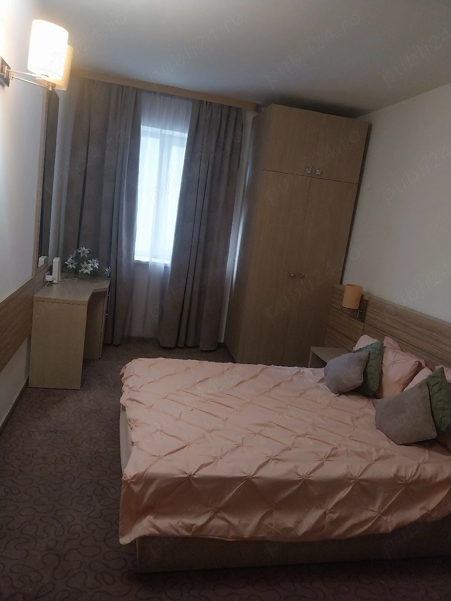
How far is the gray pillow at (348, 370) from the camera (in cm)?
301.7
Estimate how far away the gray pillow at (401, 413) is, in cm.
232.3
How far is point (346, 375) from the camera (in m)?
2.946
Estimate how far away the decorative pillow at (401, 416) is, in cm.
232.3
